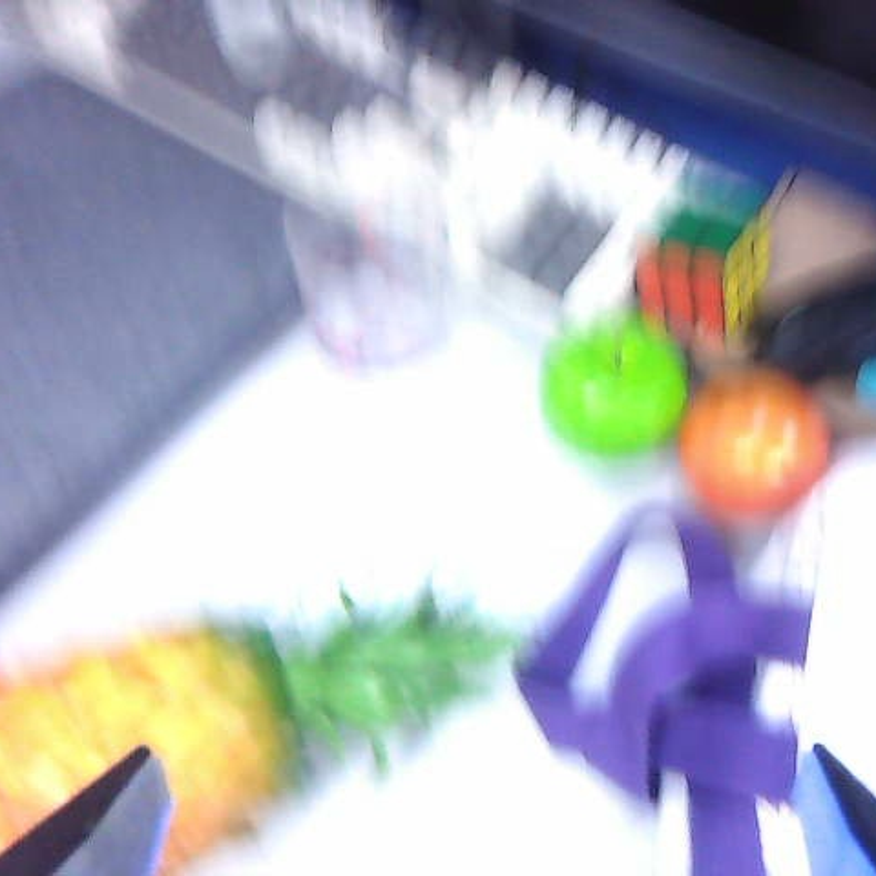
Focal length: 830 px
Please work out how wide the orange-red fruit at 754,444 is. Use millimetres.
About 78 millimetres.
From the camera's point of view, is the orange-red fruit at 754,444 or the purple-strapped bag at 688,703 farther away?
The orange-red fruit.
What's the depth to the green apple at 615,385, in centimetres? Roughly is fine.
About 42 centimetres.
